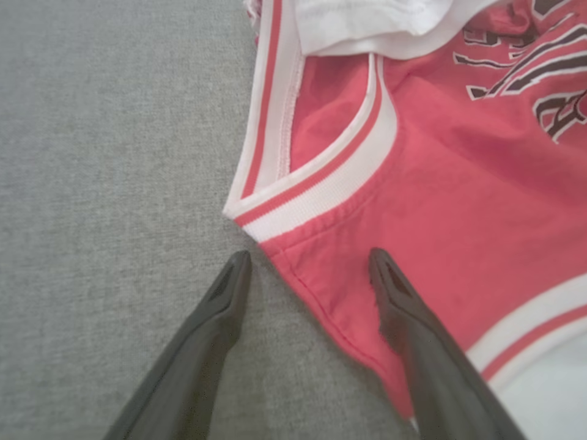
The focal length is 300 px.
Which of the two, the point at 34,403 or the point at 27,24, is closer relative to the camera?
the point at 34,403

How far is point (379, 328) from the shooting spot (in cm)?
8.3

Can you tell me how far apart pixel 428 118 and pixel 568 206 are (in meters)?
0.07

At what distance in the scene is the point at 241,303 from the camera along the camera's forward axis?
0.09 meters

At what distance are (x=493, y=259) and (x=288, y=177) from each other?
78 mm

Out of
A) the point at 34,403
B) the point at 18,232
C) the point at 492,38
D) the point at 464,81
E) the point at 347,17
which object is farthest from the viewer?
the point at 492,38

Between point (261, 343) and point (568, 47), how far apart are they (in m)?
0.18

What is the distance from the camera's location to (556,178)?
114 millimetres

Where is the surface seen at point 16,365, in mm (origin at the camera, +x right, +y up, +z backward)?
(-79, -41, -82)

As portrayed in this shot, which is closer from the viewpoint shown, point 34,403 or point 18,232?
point 34,403

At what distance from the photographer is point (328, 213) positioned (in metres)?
0.10

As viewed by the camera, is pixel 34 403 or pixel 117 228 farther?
pixel 117 228

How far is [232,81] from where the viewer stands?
149mm

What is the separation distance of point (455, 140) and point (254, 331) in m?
0.11

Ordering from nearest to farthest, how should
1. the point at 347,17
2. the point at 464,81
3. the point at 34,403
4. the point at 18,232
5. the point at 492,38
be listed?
the point at 34,403
the point at 18,232
the point at 347,17
the point at 464,81
the point at 492,38

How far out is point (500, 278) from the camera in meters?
0.10

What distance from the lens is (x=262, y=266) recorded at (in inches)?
4.03

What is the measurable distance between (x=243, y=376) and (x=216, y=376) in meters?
0.02

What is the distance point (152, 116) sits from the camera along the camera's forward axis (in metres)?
0.13

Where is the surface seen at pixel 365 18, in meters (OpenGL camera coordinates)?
(0.031, 0.087, -0.129)

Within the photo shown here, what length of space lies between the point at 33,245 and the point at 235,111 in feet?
0.30

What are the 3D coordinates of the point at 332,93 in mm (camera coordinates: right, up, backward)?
(18, 56, -133)

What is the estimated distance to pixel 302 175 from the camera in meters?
0.10
